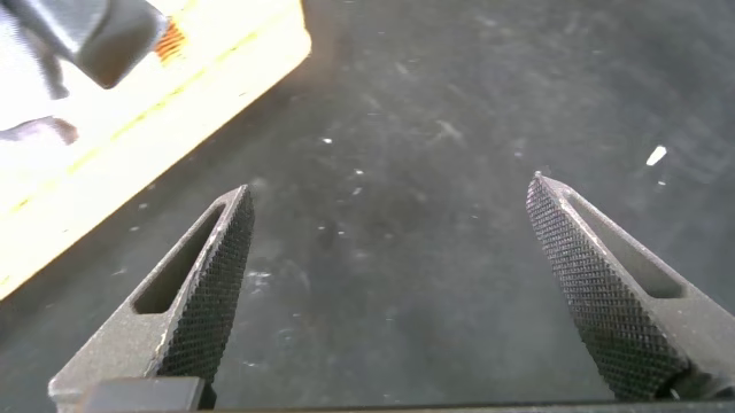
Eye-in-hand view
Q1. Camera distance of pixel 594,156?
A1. Estimated at 29.5 cm.

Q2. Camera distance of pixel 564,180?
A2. Estimated at 28.8 cm.

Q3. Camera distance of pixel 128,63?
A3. Estimated at 25.4 cm.

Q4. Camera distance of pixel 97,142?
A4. Estimated at 22.2 cm.

